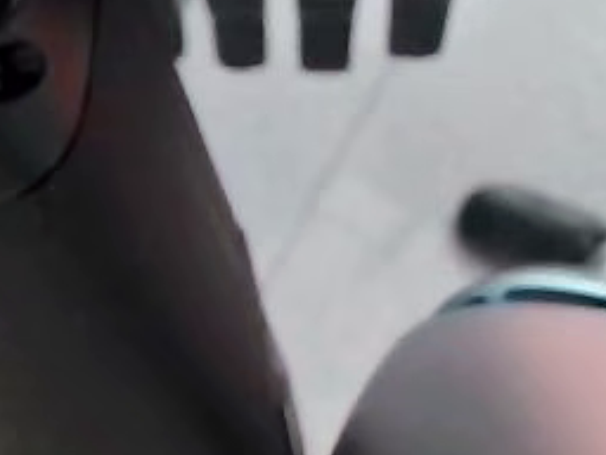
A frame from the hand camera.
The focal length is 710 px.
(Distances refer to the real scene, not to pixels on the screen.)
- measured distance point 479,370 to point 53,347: 6 centimeters
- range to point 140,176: 7 centimeters
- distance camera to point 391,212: 62 centimeters
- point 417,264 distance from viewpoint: 62 centimeters
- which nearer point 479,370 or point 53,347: Point 53,347
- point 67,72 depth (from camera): 6 centimeters
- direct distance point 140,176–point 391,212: 56 centimeters
